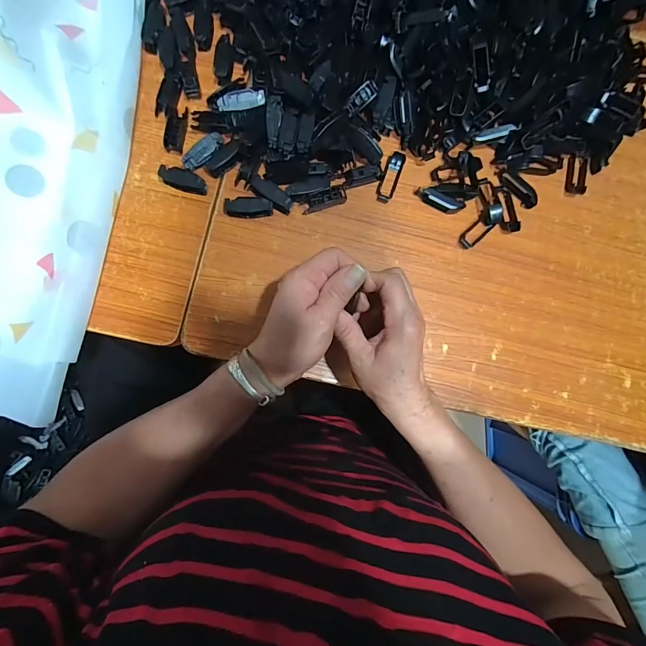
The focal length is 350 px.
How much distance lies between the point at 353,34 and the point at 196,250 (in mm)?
291

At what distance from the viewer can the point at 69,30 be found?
35.7cm

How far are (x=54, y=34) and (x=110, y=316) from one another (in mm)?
297

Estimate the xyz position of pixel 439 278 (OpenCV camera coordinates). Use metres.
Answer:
(0.131, -0.049, 0.387)

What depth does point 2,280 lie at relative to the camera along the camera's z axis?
34.2 centimetres

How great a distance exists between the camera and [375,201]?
1.276ft

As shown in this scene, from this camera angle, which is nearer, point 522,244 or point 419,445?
point 419,445

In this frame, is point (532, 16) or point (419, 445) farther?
point (532, 16)

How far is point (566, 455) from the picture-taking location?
0.590 m

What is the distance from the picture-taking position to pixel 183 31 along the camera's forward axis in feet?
1.218

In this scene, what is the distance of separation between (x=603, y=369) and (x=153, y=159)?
0.549 meters

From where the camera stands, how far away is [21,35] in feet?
1.068

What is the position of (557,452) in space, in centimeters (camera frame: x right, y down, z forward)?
(40.8, 22.5, 60.3)

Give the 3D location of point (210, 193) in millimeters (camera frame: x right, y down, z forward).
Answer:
(-122, -140, 374)

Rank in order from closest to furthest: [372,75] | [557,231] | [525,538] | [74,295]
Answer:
[525,538] < [74,295] < [372,75] < [557,231]

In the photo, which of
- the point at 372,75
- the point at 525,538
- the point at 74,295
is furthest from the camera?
the point at 372,75

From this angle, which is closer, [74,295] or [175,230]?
[74,295]

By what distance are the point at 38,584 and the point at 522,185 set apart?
0.529 metres

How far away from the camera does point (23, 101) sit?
0.338 m

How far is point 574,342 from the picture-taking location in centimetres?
39.0

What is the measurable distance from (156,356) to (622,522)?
74.7 cm

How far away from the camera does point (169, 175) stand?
14.16 inches

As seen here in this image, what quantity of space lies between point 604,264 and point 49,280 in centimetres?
60.0
